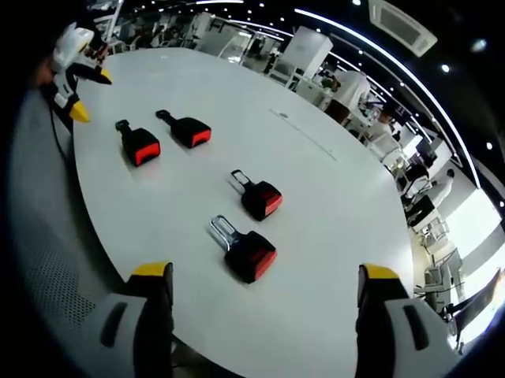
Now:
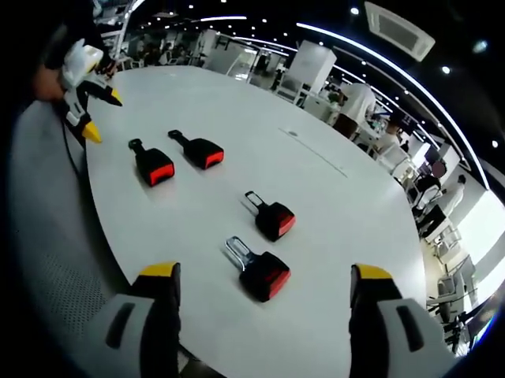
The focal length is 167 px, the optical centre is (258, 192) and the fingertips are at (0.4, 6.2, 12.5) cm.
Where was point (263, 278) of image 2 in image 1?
[249, 258]
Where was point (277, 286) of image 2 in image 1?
[263, 266]
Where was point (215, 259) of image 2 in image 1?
[199, 239]
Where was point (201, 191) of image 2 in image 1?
[187, 170]
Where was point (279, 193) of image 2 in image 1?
[267, 172]
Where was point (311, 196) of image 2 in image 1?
[299, 177]
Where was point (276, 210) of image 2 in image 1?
[263, 189]
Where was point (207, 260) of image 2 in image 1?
[192, 241]
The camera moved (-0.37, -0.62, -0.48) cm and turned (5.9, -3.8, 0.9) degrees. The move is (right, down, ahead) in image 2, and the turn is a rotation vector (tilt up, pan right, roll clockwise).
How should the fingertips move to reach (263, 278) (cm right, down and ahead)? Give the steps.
In image 1: (249, 258)
Lens distortion: small
Corrected for the turn = (249, 258) rotated by (-5.9, 3.8, -0.9) degrees = (261, 279)
Shift in x = 261 − 263 = -2 px, too small to triangulate
Estimated depth ≈ 17.0 cm
Right of the camera ≈ 0.6 cm
Down from the camera ≈ 9.7 cm
Offset = (right, down, depth) − fingertips = (0.6, 9.7, 17.0) − (0.4, 6.2, 12.5) = (0.2, 3.5, 4.5) cm
Between the fingers? no
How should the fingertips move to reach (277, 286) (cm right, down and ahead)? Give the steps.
In image 1: (263, 266)
Lens distortion: too large to triangulate
Estimated depth ≈ 16.9 cm
Right of the camera ≈ 2.2 cm
Down from the camera ≈ 10.8 cm
Offset = (right, down, depth) − fingertips = (2.2, 10.8, 16.9) − (0.4, 6.2, 12.5) = (1.8, 4.6, 4.4) cm
Between the fingers? no
